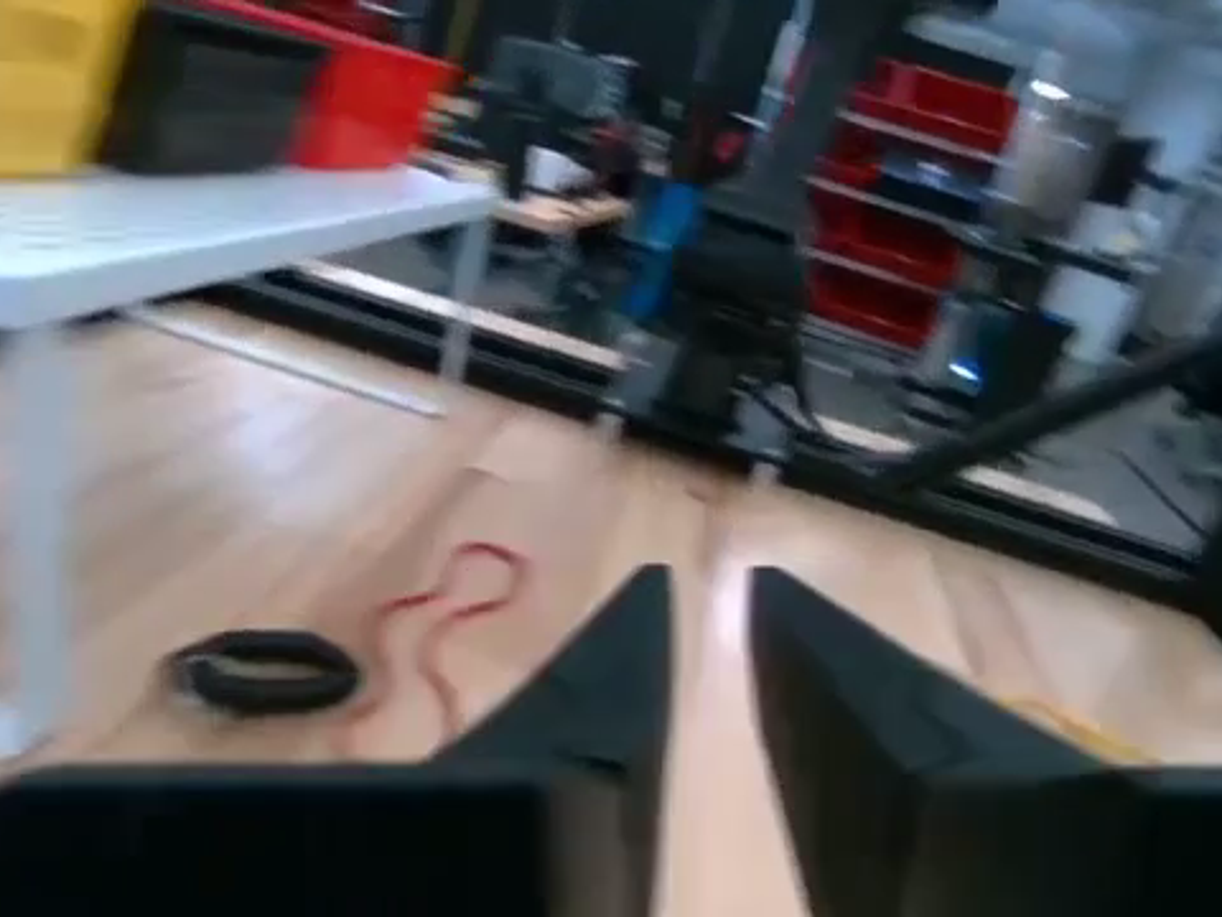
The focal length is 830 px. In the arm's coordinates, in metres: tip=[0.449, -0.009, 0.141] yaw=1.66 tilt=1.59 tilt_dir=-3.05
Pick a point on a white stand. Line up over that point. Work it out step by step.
White stand: pixel (16, 255)
Going straight down, the gripper lands: below the image
Error right in the image ~ -0.152 m
Error up in the image ~ 0.087 m
Image right, in the arm's axes = (cos(yaw), sin(yaw)) = (cos(1.66), sin(1.66)) = (-0.089, 0.996)
Image up, in the arm's axes = (-sin(yaw), cos(yaw)) = (-0.996, -0.089)
Move = error right * image right + error up * image up = -0.152 * (-0.089, 0.996) + 0.087 * (-0.996, -0.089) = (-0.073, -0.159) m
New position = tip + move = (0.449, -0.009) + (-0.073, -0.159) = (0.376, -0.168) m
Distance to move = sqrt((-0.073)**2 + (-0.159)**2) = 0.175 m
Already lined up (within 0.02 m)? 0.175 >= 0.02, so no
